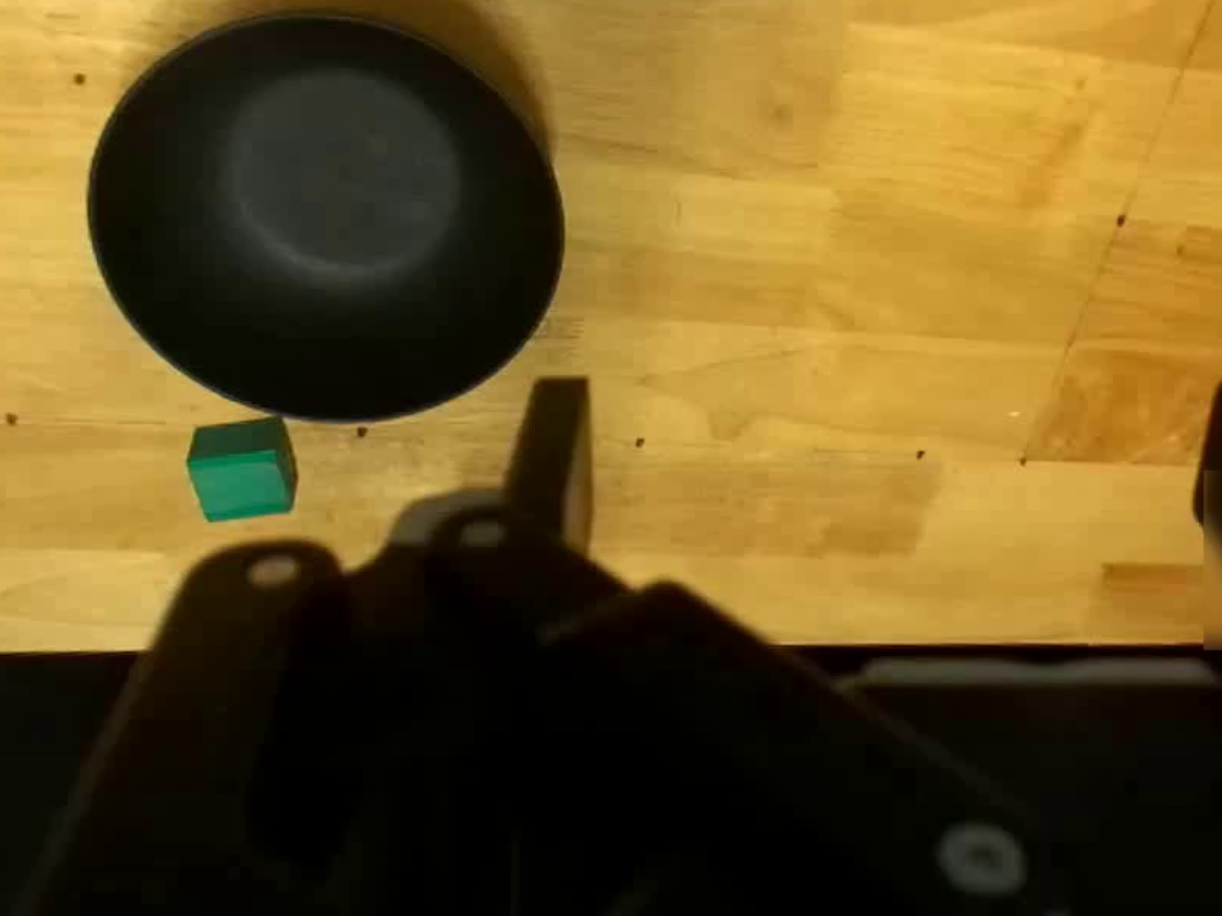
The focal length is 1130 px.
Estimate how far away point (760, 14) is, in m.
0.477
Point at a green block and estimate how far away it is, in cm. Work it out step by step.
Pixel: (240, 471)
Endpoints: (189, 476), (292, 463)
Span in pixels = √((292 - 189)² + (476 - 463)²) = 104 px
Real span ≈ 4.6 cm
Depth = focal length × real span / span in pixels = 1130 × 4.6 / 104 = 50.0 cm
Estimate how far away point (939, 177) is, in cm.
53.2
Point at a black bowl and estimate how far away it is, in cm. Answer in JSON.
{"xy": [326, 217], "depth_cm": 48.6}
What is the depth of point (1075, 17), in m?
0.502
